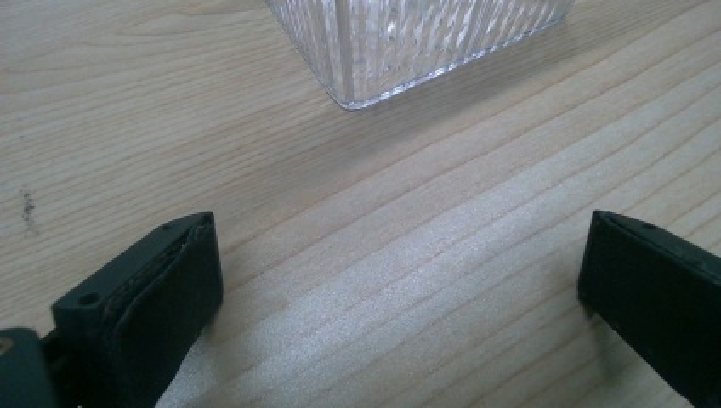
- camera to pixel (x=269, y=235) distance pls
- About 10.7 cm.
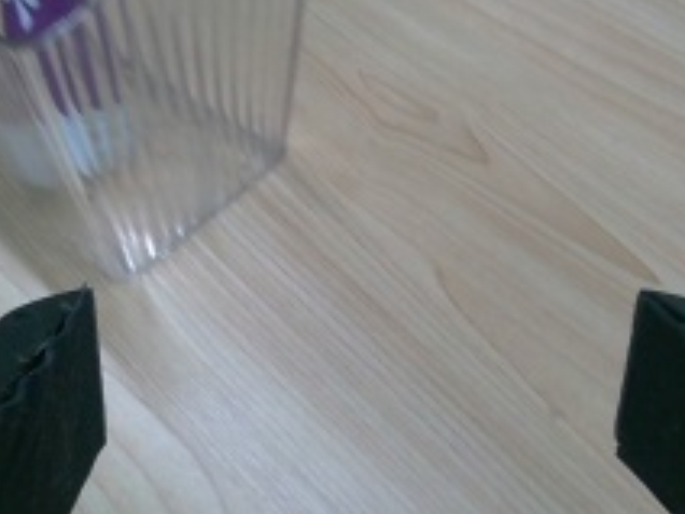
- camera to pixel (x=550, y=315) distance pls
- About 23.2 cm.
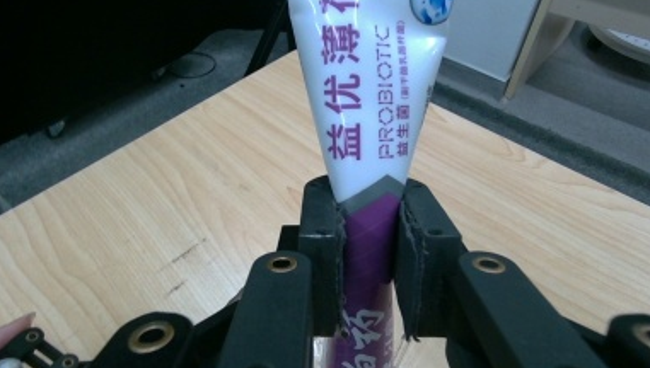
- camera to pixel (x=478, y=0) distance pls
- About 120.7 cm.
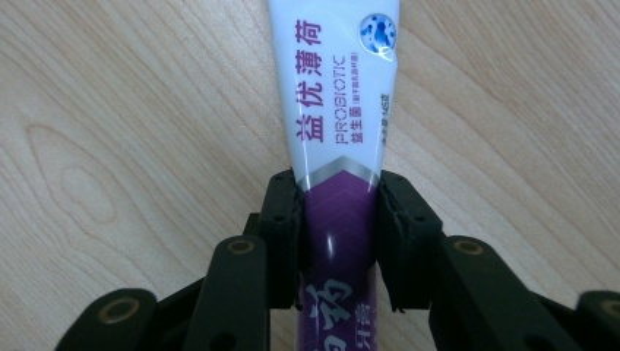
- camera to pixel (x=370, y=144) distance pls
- About 8.6 cm.
